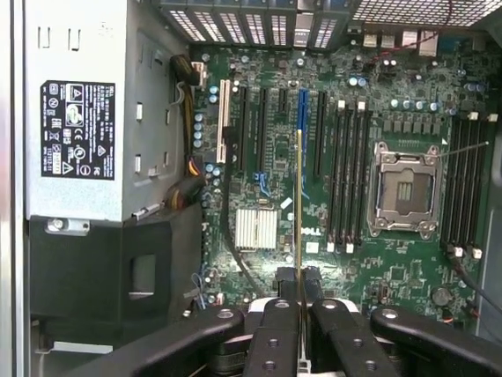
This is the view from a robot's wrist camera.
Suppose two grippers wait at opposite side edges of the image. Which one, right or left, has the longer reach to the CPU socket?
left
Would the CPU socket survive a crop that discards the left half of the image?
yes
